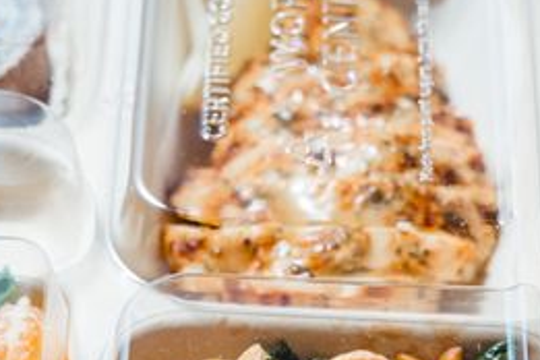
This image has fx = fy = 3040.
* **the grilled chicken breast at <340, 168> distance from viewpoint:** 64.6 cm
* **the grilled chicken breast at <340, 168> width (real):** 6.6 cm
